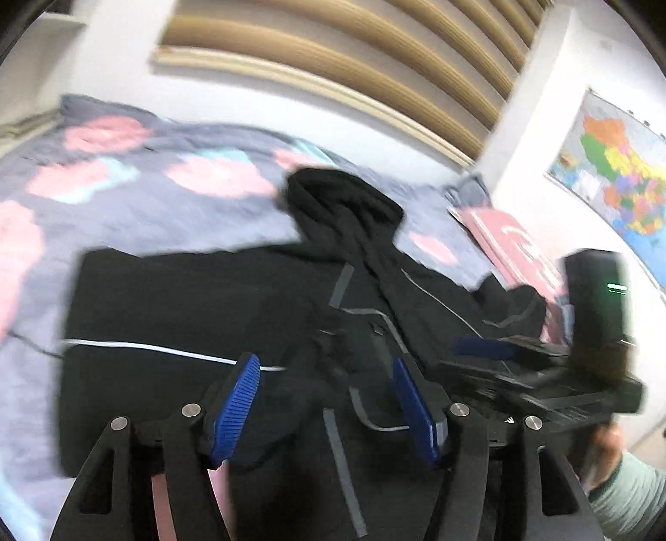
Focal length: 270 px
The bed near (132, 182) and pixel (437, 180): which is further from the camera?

Pixel (437, 180) is more distant.

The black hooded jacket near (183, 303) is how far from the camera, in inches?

Roughly 8 in from the viewpoint.

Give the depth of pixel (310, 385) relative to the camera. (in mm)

It's about 214 mm away.

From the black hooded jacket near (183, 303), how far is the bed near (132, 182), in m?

Around 0.33 m.

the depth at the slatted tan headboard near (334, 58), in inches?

It's about 25 in away.

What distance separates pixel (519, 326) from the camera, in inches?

Close to 19 in.

